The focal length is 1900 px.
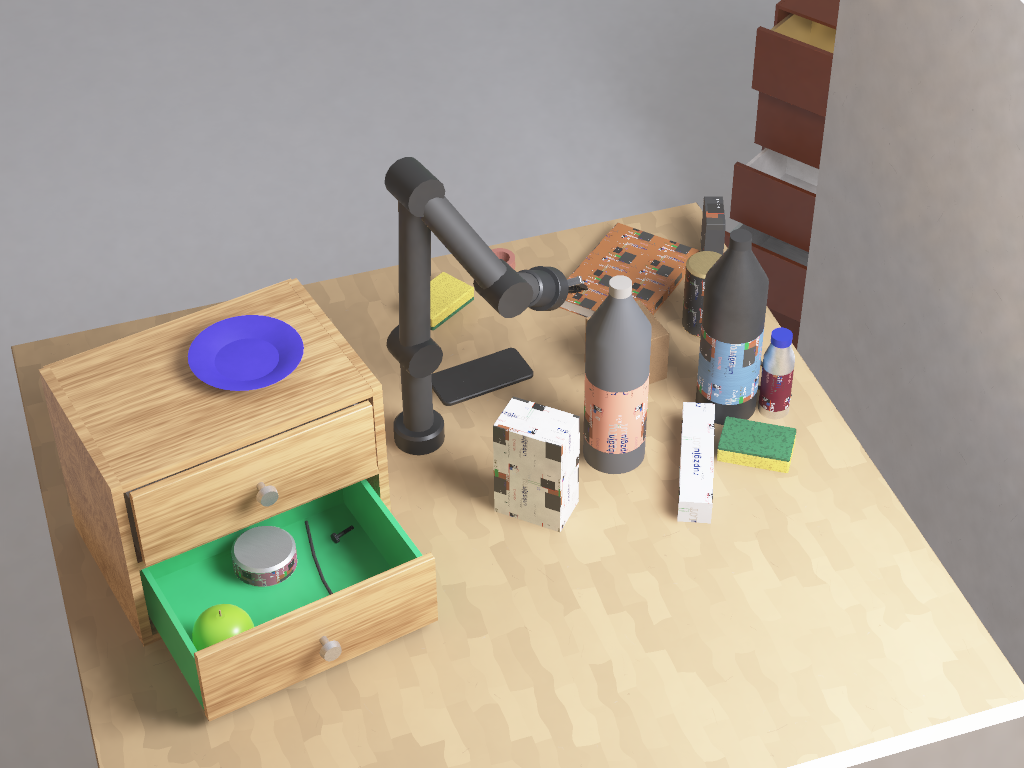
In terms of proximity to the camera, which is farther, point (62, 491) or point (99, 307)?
point (99, 307)

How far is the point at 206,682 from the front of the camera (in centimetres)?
228.6

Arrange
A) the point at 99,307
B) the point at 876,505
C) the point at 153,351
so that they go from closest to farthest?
the point at 153,351
the point at 876,505
the point at 99,307

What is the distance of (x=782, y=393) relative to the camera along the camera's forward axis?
2.72m

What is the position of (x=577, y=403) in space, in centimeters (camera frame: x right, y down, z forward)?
(9.6, 2.9, 277.9)

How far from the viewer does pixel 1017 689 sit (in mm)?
2380

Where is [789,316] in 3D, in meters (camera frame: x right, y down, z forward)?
(0.599, -0.146, 4.097)

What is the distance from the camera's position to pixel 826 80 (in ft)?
12.44

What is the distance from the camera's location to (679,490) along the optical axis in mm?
2588

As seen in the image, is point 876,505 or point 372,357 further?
point 372,357

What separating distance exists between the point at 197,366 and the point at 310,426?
0.556 ft

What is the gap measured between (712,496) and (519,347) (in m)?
0.45

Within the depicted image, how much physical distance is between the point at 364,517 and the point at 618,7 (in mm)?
3125

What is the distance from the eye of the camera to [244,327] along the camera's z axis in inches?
96.54

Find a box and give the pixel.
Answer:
(536, 463)

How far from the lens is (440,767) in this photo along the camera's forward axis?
7.538ft

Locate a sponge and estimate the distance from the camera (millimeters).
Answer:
[448,298], 2922 millimeters

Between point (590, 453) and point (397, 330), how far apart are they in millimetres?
324

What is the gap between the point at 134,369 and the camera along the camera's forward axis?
7.906 ft
